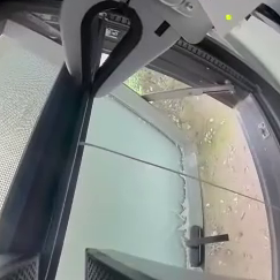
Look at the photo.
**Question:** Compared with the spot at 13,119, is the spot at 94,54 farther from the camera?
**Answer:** No.

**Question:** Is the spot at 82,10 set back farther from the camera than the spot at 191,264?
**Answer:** No.

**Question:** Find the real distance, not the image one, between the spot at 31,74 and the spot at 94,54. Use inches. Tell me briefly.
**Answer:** 11.8 in or so.

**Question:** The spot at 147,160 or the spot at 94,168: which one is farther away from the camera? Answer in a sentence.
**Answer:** The spot at 147,160 lies farther out.

